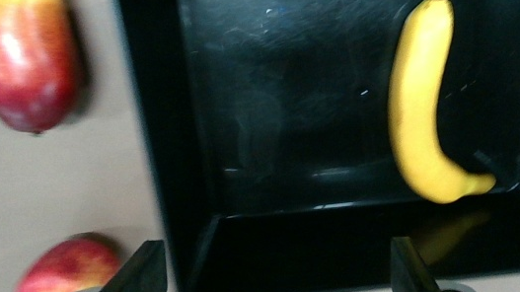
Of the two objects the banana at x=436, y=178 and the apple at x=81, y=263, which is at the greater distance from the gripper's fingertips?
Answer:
The apple.
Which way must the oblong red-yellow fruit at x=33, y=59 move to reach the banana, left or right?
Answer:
Right.
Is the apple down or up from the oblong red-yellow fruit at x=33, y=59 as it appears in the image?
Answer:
Down.
